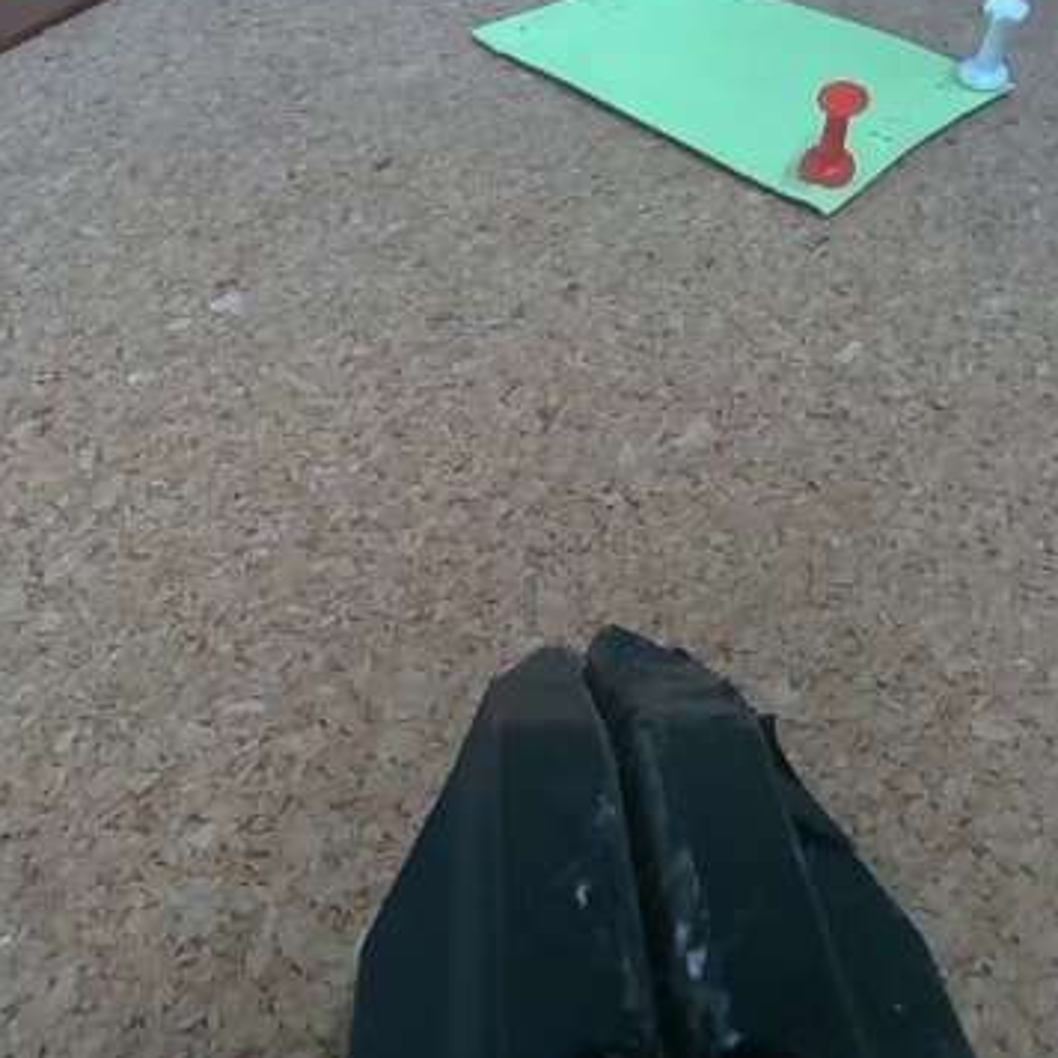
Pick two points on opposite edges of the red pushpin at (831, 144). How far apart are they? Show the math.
True size ≈ 1.5 cm
Opposite edges: (823, 186), (845, 82)
Apparent size = √((845 - 823)² + (186 - 82)²) = 106 px
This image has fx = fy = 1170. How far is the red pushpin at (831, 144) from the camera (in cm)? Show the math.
Depth = focal length · true size / apparent size = 1170 · 1.5 / 106 = 16.6 cm
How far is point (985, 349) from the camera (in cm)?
14.1
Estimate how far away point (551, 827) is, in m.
0.07
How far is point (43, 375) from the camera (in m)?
0.14
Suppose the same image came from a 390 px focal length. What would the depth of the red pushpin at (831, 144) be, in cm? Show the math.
Depth = focal length · true size / apparent size = 390 · 1.5 / 106 = 5.5 cm
